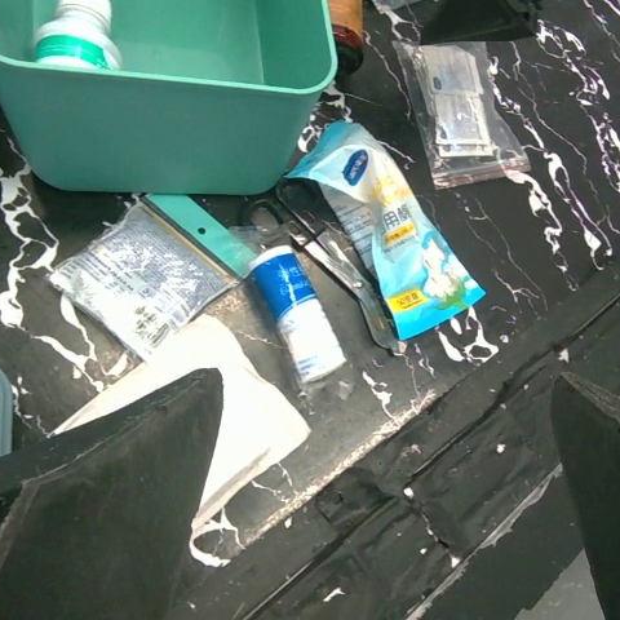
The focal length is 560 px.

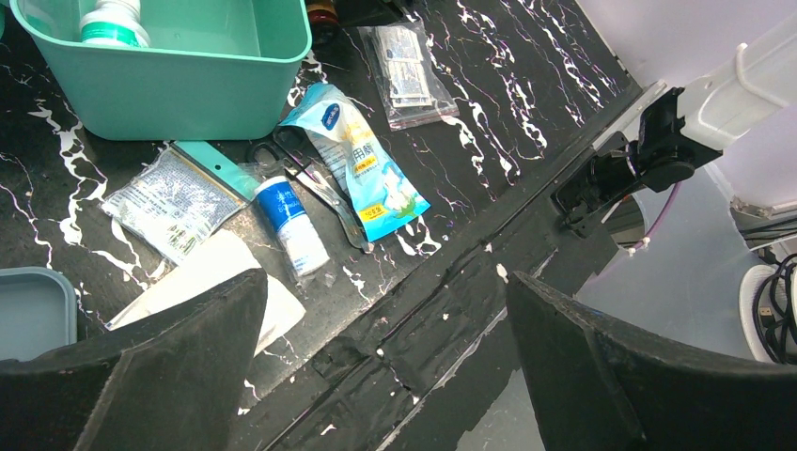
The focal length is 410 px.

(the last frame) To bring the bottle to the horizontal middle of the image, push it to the right.
